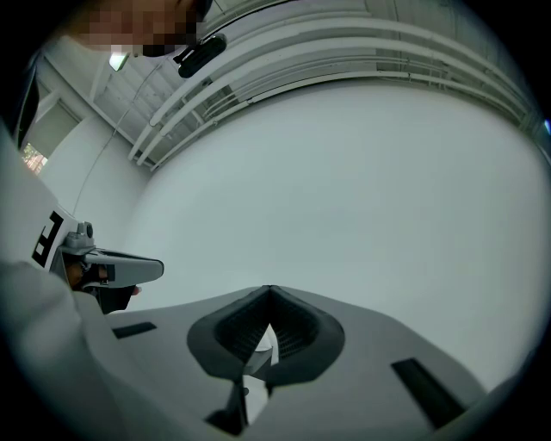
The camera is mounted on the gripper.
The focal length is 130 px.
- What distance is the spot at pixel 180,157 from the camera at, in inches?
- ~42 inches
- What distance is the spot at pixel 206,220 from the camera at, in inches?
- ~17 inches
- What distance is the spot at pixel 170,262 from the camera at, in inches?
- ~16 inches
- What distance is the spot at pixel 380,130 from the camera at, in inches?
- ~13 inches
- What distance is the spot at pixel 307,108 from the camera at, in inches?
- ~22 inches
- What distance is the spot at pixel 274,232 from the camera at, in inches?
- ~12 inches
